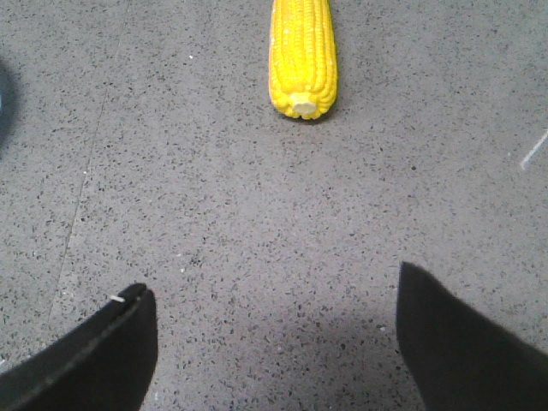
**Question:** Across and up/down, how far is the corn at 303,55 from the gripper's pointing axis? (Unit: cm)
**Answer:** You'd move 1.8 cm to the right and 5.9 cm up.

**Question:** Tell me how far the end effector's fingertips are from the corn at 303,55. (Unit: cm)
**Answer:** Looks like 22.9 cm.

